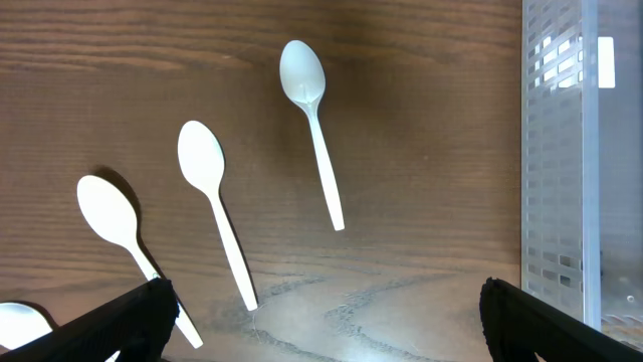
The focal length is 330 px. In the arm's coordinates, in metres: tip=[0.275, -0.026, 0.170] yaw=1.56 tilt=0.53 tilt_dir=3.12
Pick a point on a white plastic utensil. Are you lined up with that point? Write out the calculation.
White plastic utensil: at (202, 161)
Going straight down, the gripper lands at: (321, 239)
Gap right in the image ≈ -0.103 m
Gap up in the image ≈ 0.065 m
Image right, in the arm's axes = (cos(yaw), sin(yaw)) = (cos(1.56), sin(1.56)) = (0.011, 1.000)
Image up, in the arm's axes = (-sin(yaw), cos(yaw)) = (-1.000, 0.011)
Move = gap right · image right + gap up · image up = -0.103 · (0.011, 1.000) + 0.065 · (-1.000, 0.011) = (-0.066, -0.102) m
Goal = tip + move = (0.275, -0.026) + (-0.066, -0.102) = (0.209, -0.128) m
Length of the move = √((-0.066)² + (-0.102)²) = 0.121 m
Lined up (within 0.02 m)? 0.121 ≥ 0.02, so no
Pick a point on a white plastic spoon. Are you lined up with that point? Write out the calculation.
White plastic spoon: at (105, 206)
Going straight down, the gripper lands at: (321, 239)
Gap right in the image ≈ -0.180 m
Gap up in the image ≈ 0.026 m
Image right, in the arm's axes = (cos(yaw), sin(yaw)) = (cos(1.56), sin(1.56)) = (0.011, 1.000)
Image up, in the arm's axes = (-sin(yaw), cos(yaw)) = (-1.000, 0.011)
Move = gap right · image right + gap up · image up = -0.180 · (0.011, 1.000) + 0.026 · (-1.000, 0.011) = (-0.028, -0.180) m
Goal = tip + move = (0.275, -0.026) + (-0.028, -0.180) = (0.247, -0.206) m
Length of the move = √((-0.028)² + (-0.180)²) = 0.182 m
Lined up (within 0.02 m)? 0.182 ≥ 0.02, so no
